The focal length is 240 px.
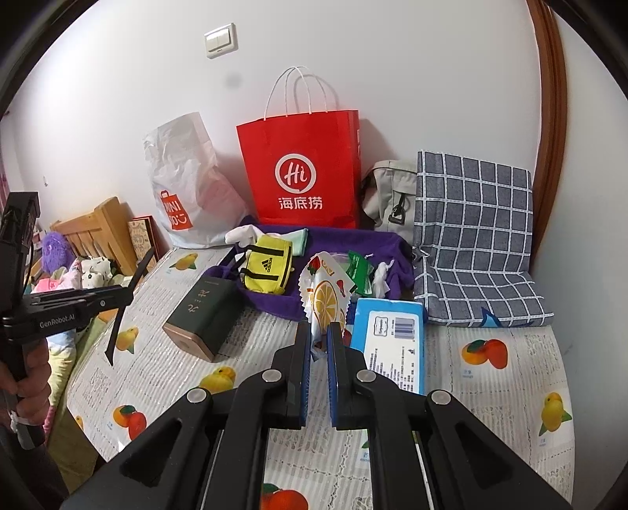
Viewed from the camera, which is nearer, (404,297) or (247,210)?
(404,297)

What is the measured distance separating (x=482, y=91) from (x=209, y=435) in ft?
2.17

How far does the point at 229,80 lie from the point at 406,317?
0.64 metres

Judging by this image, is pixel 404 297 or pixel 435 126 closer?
pixel 404 297

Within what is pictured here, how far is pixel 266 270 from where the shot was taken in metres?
0.42

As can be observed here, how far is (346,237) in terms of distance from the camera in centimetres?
49.9

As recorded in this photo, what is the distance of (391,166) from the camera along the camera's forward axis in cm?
41.6

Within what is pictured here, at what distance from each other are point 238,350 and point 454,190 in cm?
44.0

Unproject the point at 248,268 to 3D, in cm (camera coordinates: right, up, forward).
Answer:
(-12.5, -0.2, 41.3)

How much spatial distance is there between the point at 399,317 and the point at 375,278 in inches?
4.61

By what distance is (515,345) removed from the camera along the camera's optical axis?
27.6cm

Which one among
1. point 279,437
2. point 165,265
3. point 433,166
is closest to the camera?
point 279,437

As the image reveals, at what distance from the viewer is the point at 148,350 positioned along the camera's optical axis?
0.33 meters

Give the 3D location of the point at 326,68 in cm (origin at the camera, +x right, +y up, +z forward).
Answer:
(1.6, 43.6, 39.8)

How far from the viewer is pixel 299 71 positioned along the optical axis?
41.0cm

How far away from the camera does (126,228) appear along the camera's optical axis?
0.79 metres

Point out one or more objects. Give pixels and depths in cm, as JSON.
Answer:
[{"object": "white fruit-print snack packet", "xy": [324, 294], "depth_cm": 13.5}, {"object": "checked grey cushion", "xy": [475, 243], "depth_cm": 38.6}, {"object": "grey bag", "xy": [393, 196], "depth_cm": 45.8}, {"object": "yellow pouch", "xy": [269, 269], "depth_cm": 41.7}]

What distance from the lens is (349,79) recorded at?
407mm
